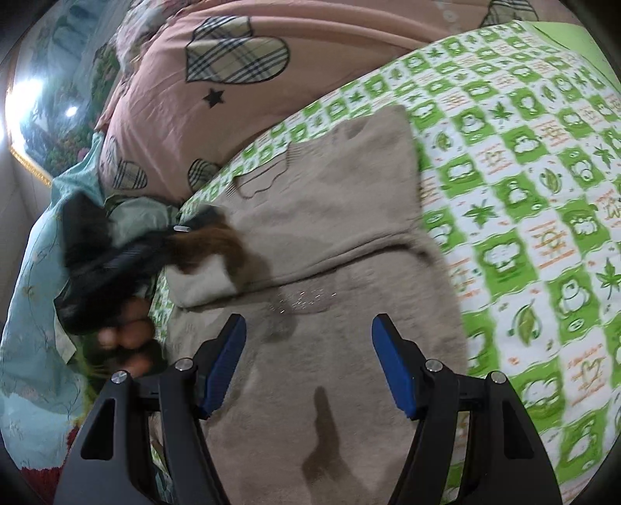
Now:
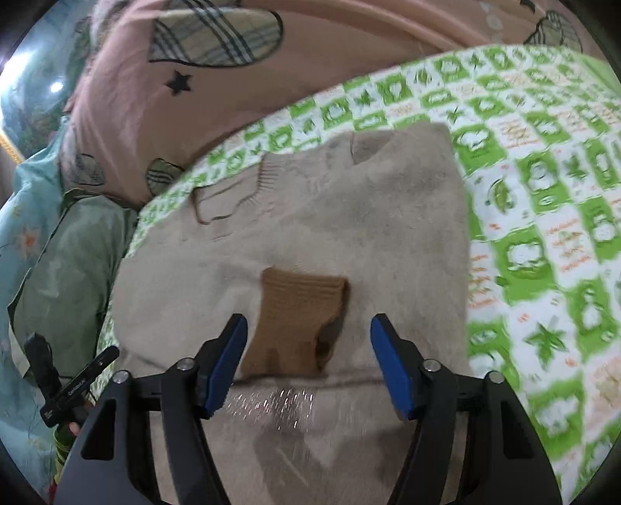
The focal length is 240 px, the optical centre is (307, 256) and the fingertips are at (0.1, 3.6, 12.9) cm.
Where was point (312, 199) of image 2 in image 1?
[325, 167]
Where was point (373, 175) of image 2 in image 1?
[360, 142]
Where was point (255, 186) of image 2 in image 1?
[284, 166]
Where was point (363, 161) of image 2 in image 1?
[353, 137]
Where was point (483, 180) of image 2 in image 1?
[429, 136]
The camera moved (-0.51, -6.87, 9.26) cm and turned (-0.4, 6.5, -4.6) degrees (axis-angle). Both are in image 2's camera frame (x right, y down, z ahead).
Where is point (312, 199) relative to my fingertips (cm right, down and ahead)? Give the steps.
In image 1: (325, 167)
Lens distortion: too large to triangulate
Estimated depth ≈ 20.8 cm
Right of the camera ≈ 0.4 cm
Down from the camera ≈ -5.1 cm
Offset = (right, down, depth) - fingertips = (0.4, -5.1, 20.8) - (0.1, 3.6, 12.9) = (0.3, -8.7, 7.9) cm
If I closed now, would that point be between the fingertips? no
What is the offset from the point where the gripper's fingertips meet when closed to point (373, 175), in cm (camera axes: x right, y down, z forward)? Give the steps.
In image 1: (360, 142)
Lens distortion: too large to triangulate
Estimated depth ≈ 15.7 cm
Right of the camera ≈ 4.6 cm
Down from the camera ≈ -5.7 cm
Offset = (right, down, depth) - fingertips = (4.6, -5.7, 15.7) - (0.1, 3.6, 12.9) = (4.5, -9.3, 2.8) cm
If I closed now, would that point be between the fingertips? no
